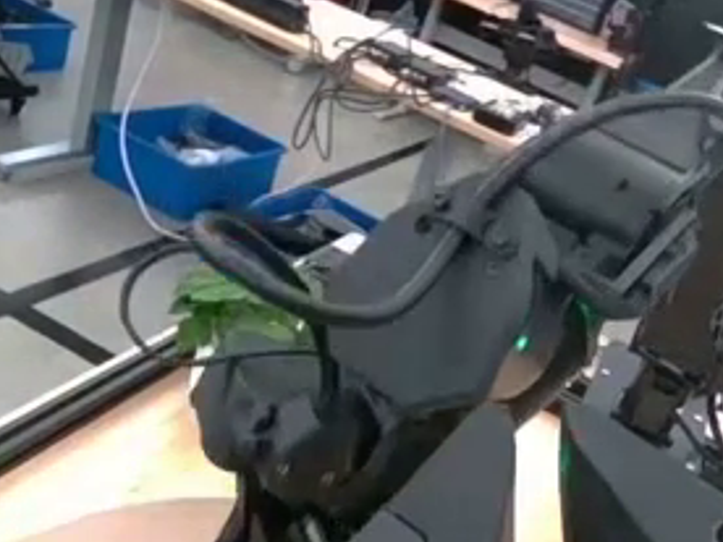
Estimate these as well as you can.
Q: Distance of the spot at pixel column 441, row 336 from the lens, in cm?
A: 27.4 centimeters
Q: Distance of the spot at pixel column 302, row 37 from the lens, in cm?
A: 223.8 centimeters
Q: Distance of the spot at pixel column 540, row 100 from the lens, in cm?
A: 242.0 centimeters
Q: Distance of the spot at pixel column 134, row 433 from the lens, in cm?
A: 61.5 centimeters
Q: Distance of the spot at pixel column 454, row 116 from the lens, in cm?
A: 206.9 centimeters
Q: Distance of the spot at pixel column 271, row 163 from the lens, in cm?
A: 307.3 centimeters
